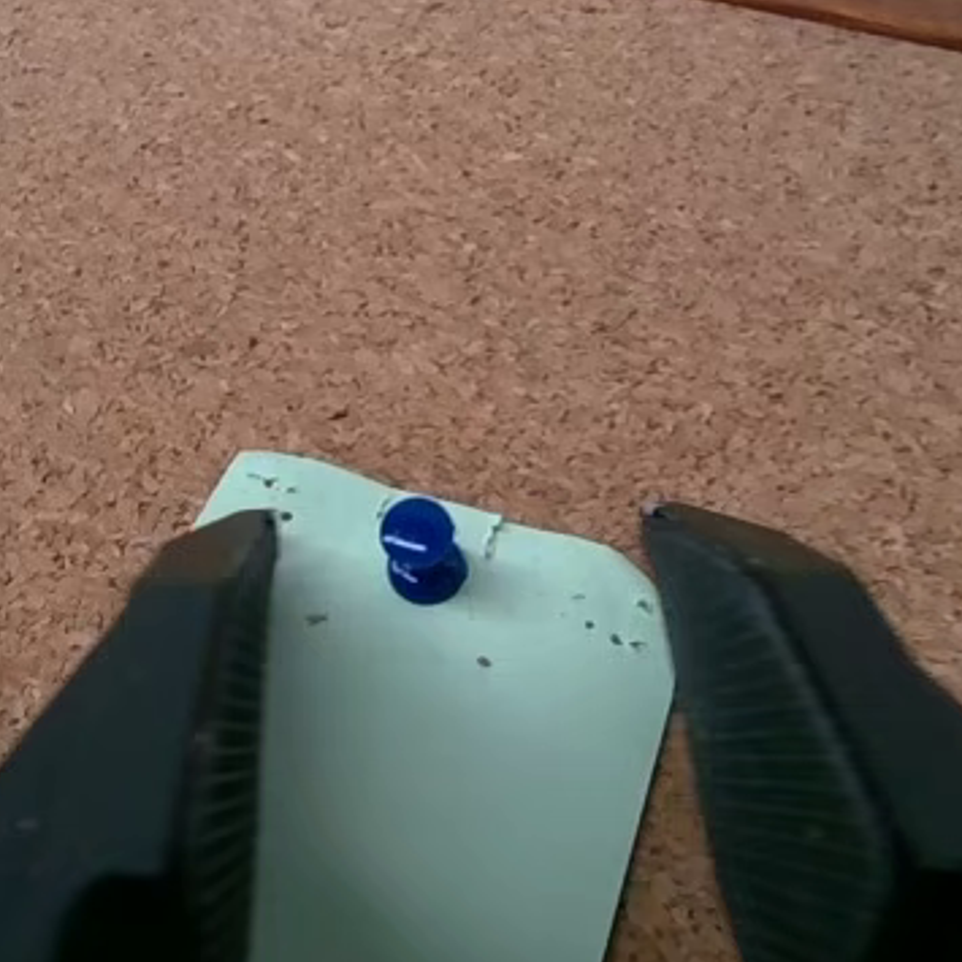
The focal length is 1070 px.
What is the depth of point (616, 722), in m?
0.098
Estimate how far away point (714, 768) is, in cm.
9.1
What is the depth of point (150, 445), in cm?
12.3
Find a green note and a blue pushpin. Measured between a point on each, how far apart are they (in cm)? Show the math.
Green note: pixel (434, 800), depth ≈ 9.5 cm
Blue pushpin: pixel (418, 546), depth ≈ 10.6 cm
Gap across the image ≈ 2.2 cm
Depth gap = 10.6 − 9.5 = 1.1 cm
Distance = √(gap across the image² + depth gap²) = √(2.2² + 1.1²) = 2.5 cm
